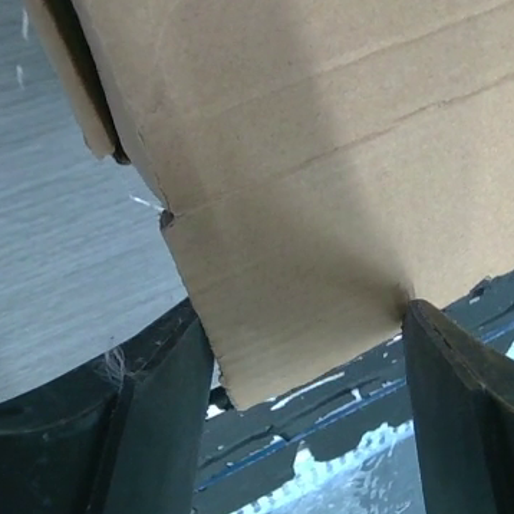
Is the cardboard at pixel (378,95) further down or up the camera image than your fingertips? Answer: up
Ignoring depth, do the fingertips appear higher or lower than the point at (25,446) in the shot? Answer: higher
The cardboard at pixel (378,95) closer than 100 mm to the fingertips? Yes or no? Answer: yes
